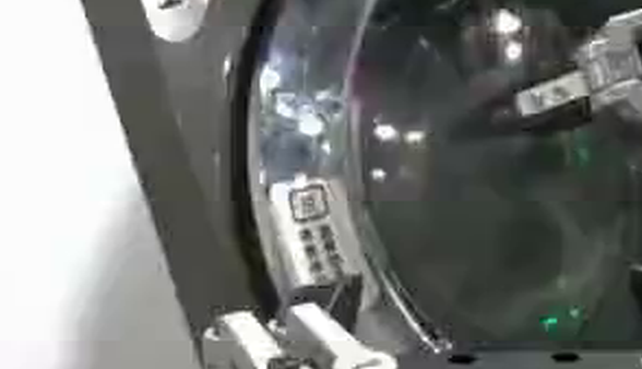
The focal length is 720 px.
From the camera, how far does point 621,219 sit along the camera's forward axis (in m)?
0.571

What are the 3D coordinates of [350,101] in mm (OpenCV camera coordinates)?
(24, -62, 547)

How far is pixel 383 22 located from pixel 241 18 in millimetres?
110

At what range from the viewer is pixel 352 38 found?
54.4 centimetres

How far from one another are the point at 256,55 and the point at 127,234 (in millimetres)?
877

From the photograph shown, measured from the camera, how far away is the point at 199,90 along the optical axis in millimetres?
564

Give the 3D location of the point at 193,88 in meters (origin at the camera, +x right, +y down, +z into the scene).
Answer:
(-0.092, -0.073, 0.564)

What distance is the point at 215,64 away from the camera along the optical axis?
1.846ft

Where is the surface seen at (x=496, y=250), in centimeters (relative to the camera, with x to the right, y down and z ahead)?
(14.2, 5.3, 57.4)

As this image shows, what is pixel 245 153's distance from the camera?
0.556 meters

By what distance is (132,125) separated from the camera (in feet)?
1.930

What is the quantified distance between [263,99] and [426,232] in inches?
6.48

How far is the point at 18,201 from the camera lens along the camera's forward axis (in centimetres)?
136.5

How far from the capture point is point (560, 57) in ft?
1.891

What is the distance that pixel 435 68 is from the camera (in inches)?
23.07

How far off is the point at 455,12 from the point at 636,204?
22.2 centimetres
